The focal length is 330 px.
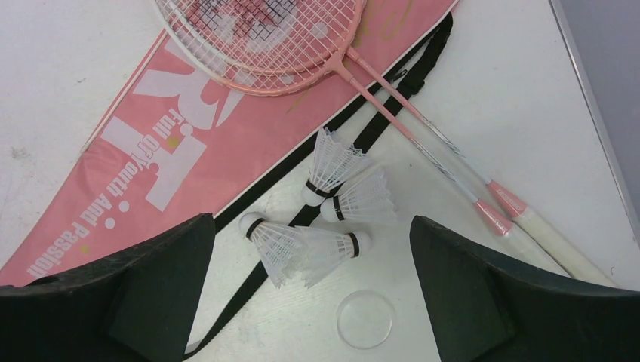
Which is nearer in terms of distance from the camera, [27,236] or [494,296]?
[494,296]

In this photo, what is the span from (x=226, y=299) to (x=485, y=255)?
12.48 inches

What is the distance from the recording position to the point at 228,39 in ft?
1.123

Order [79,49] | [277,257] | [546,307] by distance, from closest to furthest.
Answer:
[546,307], [277,257], [79,49]

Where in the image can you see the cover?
(98, 182)

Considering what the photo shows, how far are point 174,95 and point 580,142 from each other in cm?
45.3

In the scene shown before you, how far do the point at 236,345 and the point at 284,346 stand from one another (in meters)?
0.052

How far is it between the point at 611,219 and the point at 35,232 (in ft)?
2.065

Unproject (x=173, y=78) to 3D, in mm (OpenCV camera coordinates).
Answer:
(-152, -108, 344)

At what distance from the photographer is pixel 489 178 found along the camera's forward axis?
13.76 inches

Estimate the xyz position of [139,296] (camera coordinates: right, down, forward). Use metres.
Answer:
(-0.047, 0.031, 0.086)

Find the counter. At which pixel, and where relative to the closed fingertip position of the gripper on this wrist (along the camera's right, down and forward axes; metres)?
(528, 90), offset (0.242, -0.120, 0.218)

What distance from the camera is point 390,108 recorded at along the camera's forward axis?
35.5 centimetres

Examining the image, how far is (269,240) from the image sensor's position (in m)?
0.322

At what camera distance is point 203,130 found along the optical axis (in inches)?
13.37

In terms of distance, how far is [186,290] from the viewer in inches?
4.59

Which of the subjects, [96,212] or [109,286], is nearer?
[109,286]

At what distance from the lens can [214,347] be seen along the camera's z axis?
0.353 metres

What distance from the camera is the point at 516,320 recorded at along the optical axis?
0.071 m
